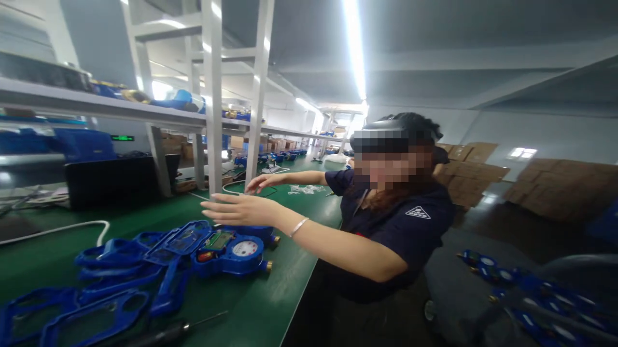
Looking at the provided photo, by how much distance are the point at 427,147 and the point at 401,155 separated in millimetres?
59

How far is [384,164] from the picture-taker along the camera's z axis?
437 mm

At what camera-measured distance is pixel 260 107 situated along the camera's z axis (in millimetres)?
561

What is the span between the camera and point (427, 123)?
39.1cm

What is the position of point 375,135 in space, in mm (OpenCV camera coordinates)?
(213, -149, 447)

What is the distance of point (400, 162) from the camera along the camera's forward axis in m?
0.414

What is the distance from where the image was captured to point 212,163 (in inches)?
20.39

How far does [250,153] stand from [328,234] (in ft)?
1.662

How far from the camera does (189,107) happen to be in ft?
1.583

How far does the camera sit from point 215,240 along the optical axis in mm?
364

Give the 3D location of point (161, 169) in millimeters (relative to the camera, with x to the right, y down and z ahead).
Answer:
(-629, -23, 683)

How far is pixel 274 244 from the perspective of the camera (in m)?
0.475

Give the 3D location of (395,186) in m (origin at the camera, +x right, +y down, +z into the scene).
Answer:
(0.257, 0.046, 0.422)

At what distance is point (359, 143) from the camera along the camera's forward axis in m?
0.476

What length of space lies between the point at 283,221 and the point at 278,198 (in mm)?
537
